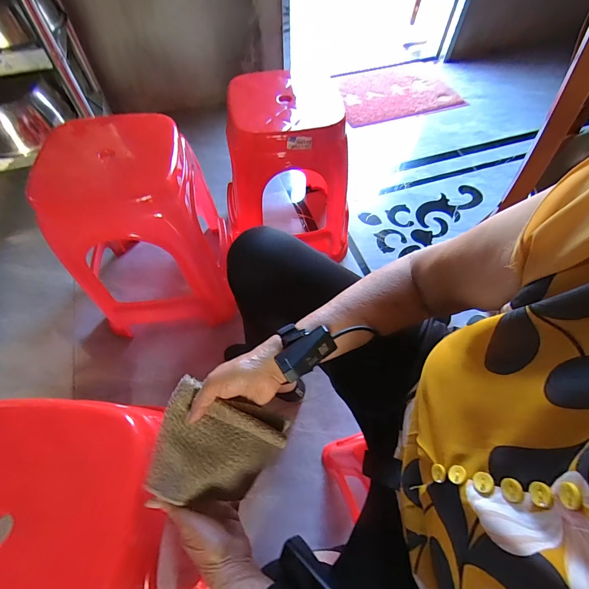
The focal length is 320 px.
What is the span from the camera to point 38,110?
3.687 feet

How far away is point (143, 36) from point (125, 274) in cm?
106.0

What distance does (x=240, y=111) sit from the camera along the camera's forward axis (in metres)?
0.769

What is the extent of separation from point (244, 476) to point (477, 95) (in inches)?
75.57

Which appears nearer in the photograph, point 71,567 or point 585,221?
point 585,221

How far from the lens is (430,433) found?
0.266m

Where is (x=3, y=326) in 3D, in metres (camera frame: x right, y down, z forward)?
(-0.882, 0.095, 0.976)

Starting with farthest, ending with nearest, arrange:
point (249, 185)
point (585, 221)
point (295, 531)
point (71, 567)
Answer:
1. point (249, 185)
2. point (295, 531)
3. point (71, 567)
4. point (585, 221)

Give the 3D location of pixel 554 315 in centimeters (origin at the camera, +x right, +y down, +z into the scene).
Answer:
(16.4, 1.3, 20.3)

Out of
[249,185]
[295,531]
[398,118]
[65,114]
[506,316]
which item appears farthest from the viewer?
[398,118]

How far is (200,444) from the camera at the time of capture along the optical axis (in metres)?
0.397

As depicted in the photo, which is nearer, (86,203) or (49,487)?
(49,487)

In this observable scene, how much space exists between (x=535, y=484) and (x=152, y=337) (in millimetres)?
926

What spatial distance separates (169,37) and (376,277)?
1.581 m

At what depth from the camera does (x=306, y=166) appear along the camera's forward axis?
81.2 centimetres

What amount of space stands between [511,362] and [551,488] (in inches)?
2.99

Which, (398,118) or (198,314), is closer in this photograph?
(198,314)

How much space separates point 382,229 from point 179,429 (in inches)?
38.84

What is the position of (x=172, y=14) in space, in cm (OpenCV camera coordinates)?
(-49.6, -113.8, 130.9)

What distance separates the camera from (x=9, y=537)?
0.362m

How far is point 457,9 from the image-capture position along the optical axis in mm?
1772

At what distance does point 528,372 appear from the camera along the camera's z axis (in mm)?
213

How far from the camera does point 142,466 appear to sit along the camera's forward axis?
426mm
